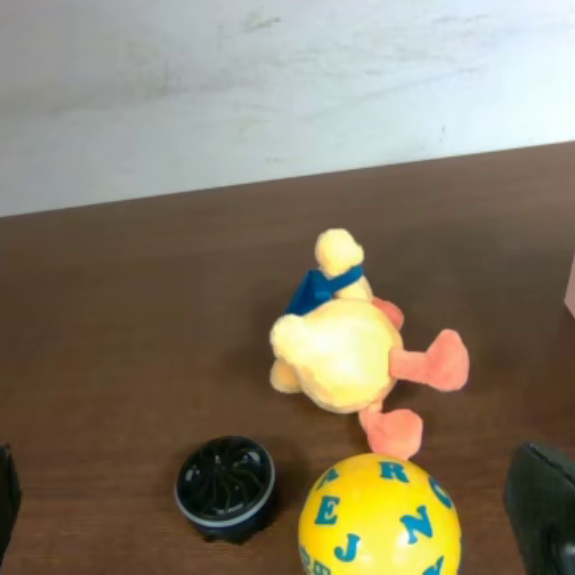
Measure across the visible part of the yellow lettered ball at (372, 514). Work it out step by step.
Actual size ~ 6.6 cm
Opposite edges: (301, 514), (457, 514)
Apparent size = 457 - 301 = 156 px
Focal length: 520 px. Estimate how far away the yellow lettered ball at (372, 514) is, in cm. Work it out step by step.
Depth = focal length * actual size / apparent size = 520 * 6.6 / 156 = 22.0 cm
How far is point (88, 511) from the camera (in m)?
0.286
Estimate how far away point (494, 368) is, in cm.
32.7
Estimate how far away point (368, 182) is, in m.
0.576
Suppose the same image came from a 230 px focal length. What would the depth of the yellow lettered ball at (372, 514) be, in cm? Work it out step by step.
Depth = focal length * actual size / apparent size = 230 * 6.6 / 156 = 9.7 cm
